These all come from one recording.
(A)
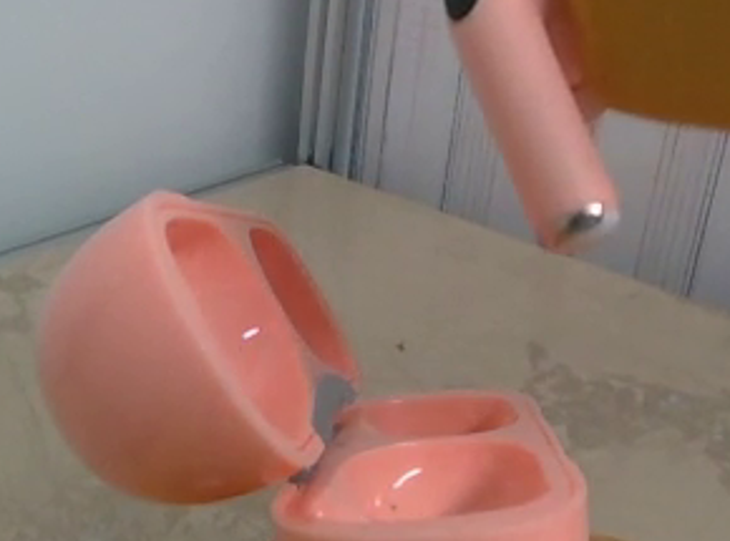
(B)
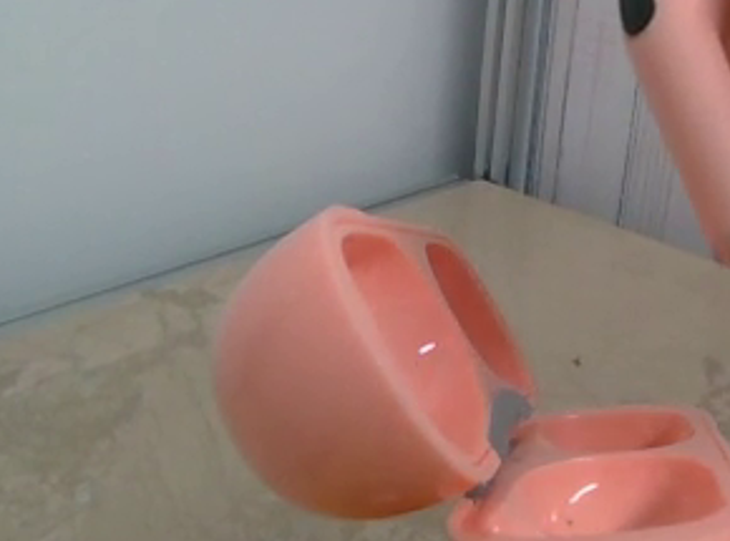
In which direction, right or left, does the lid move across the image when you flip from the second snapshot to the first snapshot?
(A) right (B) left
B
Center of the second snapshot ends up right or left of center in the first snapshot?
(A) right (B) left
B
